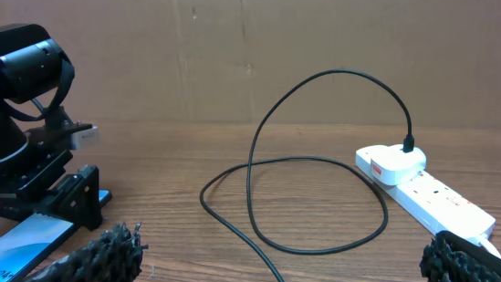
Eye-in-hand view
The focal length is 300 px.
What is the forward (approach-axis) distance from the jaw tips to the socket at (429, 193)? Answer: around 0.230 metres
Check: the socket at (429, 193) lies to the left of the end effector? Answer: no
